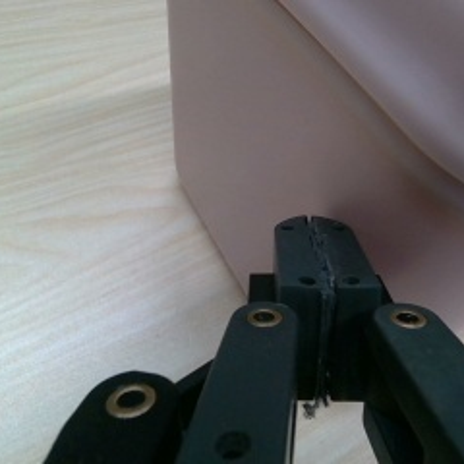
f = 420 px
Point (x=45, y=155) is 0.0 centimeters above the table.
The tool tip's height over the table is 7.8 centimeters.
